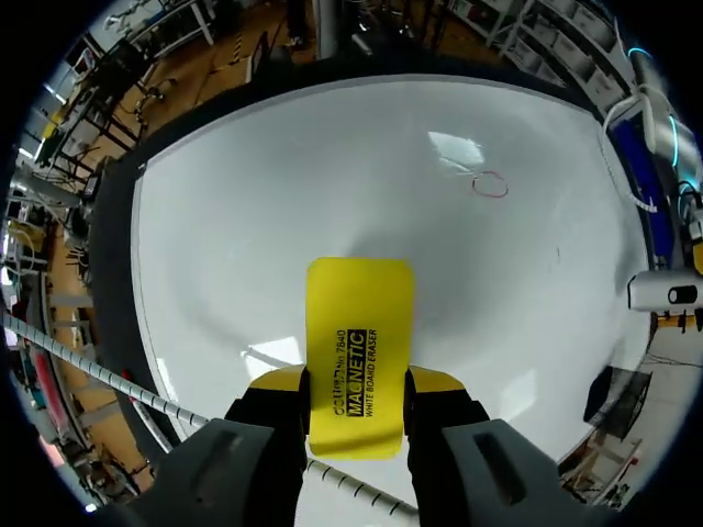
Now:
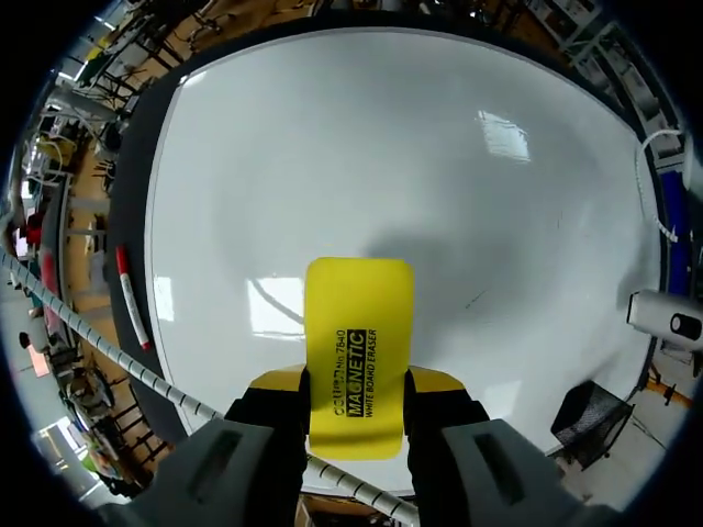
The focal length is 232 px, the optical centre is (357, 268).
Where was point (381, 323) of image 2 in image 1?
moved
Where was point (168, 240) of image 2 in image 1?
[180, 372]
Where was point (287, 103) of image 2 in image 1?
[271, 201]
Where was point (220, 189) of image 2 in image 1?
[224, 316]
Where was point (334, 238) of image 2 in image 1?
hidden
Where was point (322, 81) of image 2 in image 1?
[304, 166]
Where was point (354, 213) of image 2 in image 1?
hidden
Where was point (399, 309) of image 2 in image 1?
moved
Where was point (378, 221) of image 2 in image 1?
hidden
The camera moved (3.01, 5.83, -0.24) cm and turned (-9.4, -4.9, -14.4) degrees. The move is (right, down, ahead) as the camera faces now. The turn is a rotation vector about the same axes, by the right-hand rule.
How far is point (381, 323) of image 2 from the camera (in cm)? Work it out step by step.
In image 1: it moved, so can't triangulate
Depth by eye ~ 9.2 cm
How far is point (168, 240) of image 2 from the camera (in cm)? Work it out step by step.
In image 1: (180, 372)
Lens distortion: too large to triangulate
Depth by eye ~ 18.6 cm
